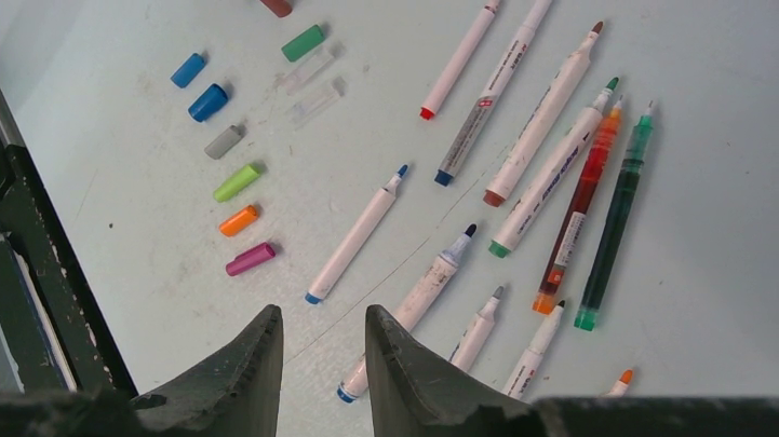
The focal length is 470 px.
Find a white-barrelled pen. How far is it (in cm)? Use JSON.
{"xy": [383, 200], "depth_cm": 30.0}
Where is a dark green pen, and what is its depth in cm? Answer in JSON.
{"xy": [628, 182], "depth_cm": 24.0}
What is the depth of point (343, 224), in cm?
32.2
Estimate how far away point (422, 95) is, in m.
0.299
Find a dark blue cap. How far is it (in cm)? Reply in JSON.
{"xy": [195, 64], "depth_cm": 38.2}
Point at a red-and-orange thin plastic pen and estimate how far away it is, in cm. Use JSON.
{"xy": [545, 302], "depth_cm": 25.6}
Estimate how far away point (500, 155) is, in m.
0.276
